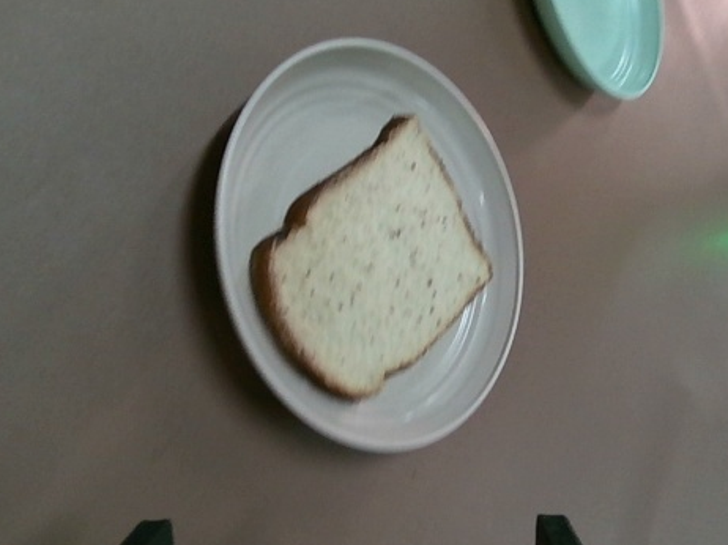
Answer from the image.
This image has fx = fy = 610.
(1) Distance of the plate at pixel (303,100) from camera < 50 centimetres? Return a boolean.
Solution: True
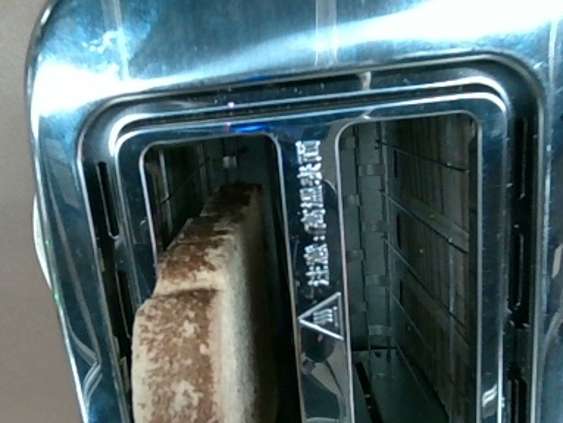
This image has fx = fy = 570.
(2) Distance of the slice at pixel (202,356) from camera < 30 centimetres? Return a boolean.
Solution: True
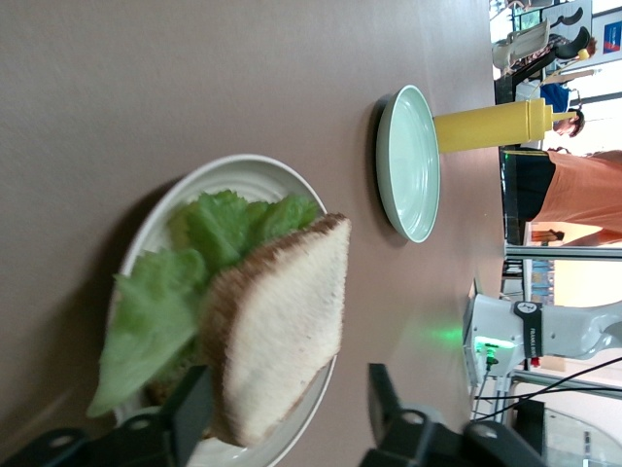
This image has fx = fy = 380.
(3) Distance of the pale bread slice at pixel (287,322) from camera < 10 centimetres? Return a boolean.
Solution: False
